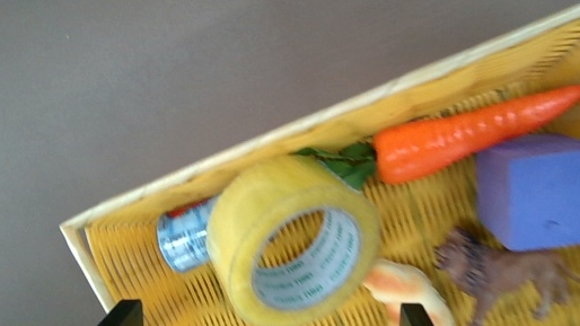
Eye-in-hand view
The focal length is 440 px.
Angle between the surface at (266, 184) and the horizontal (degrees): 67
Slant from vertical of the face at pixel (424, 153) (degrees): 88
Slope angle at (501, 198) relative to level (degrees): 86
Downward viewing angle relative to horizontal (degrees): 75
